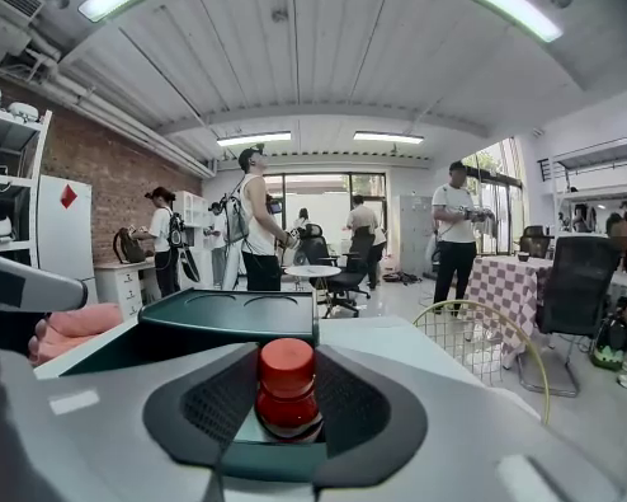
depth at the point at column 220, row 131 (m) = 2.9
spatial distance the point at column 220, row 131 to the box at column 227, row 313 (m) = 3.8
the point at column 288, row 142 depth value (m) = 3.7
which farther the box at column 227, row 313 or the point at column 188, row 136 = point at column 188, row 136
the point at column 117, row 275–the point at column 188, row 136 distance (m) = 2.8
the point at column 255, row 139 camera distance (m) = 2.7
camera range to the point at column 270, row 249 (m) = 1.4
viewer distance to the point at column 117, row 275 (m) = 1.4
